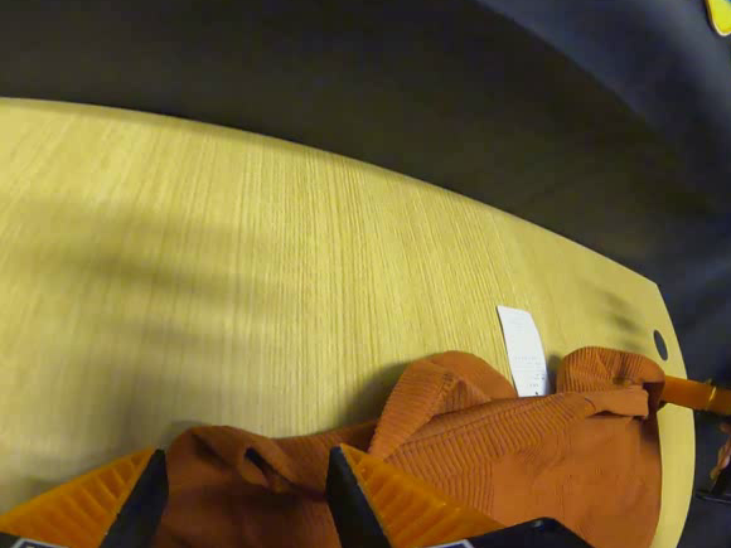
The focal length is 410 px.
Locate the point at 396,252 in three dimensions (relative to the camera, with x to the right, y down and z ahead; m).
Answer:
(0.024, -0.018, 0.304)

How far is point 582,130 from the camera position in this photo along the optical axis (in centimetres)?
30.3

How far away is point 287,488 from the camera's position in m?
0.150

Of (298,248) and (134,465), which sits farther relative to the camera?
(298,248)

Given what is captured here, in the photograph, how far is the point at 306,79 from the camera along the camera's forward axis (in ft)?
0.833

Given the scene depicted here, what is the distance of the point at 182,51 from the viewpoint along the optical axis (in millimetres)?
212

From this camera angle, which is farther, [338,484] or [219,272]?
[219,272]

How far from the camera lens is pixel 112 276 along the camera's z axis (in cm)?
18.8

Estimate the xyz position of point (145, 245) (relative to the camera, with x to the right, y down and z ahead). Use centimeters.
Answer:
(-12.5, -2.1, 20.7)

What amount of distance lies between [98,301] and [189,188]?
108mm

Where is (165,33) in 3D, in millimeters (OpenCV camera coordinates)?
(-115, -182, 195)

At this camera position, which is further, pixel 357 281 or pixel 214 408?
pixel 357 281

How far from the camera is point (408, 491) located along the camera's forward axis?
11.1cm

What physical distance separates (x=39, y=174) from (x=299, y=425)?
242 mm

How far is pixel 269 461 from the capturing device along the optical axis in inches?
5.90

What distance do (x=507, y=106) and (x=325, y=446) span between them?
29.6cm

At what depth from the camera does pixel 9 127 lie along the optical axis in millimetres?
193

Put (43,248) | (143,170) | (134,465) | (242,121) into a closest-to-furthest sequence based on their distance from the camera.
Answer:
(134,465), (43,248), (143,170), (242,121)

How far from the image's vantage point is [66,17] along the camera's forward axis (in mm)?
156

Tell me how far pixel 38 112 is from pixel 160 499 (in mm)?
315

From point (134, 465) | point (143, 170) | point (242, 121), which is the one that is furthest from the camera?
point (242, 121)

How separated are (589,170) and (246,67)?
0.337 m

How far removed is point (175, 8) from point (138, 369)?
243 mm
